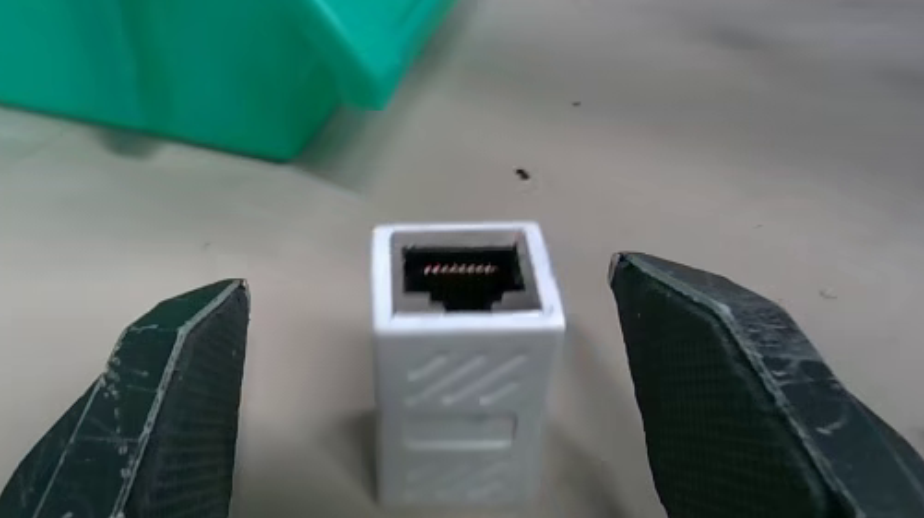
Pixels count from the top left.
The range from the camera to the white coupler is 8.1 centimeters.
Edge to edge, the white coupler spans 2.0 centimeters.
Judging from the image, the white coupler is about 3.7 centimeters long.
